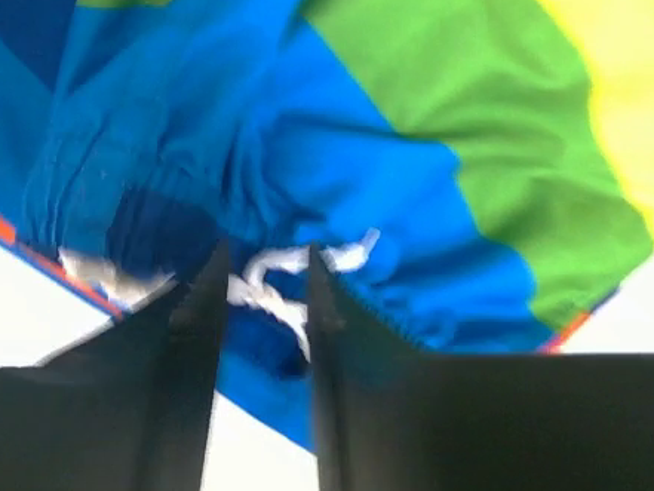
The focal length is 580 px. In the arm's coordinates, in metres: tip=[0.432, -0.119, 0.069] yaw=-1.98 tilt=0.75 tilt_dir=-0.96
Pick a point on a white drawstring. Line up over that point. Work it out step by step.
White drawstring: pixel (269, 291)
Spot straight below the gripper: (238, 228)
Offset right in the image ≈ 0.008 m
Offset up in the image ≈ -0.019 m
Image right, in the arm's axes = (cos(yaw), sin(yaw)) = (cos(-1.98), sin(-1.98)) = (-0.398, -0.917)
Image up, in the arm's axes = (-sin(yaw), cos(yaw)) = (0.917, -0.398)
Move = offset right × image right + offset up × image up = 0.008 × (-0.398, -0.917) + (-0.019) × (0.917, -0.398) = (-0.021, 0.000) m
Target = tip + move = (0.432, -0.119) + (-0.021, 0.000) = (0.411, -0.119) m
Length of the move = √((-0.021)² + 0.000²) = 0.021 m
Lined up before the move (within 0.02 m)? 0.021 ≥ 0.02, so no
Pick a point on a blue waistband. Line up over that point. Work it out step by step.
Blue waistband: pixel (258, 165)
Spot straight below the gripper: (238, 228)
Offset right in the image ≈ 0.008 m
Offset up in the image ≈ 0.017 m
Image right, in the arm's axes = (cos(yaw), sin(yaw)) = (cos(-1.98), sin(-1.98)) = (-0.398, -0.917)
Image up, in the arm's axes = (-sin(yaw), cos(yaw)) = (0.917, -0.398)
Move = offset right × image right + offset up × image up = 0.008 × (-0.398, -0.917) + 0.017 × (0.917, -0.398) = (0.012, -0.014) m
Target = tip + move = (0.432, -0.119) + (0.012, -0.014) = (0.444, -0.133) m
Length of the move = √(0.012² + (-0.014)²) = 0.018 m
Lined up before the move (within 0.02 m)? 0.018 < 0.02, so yes
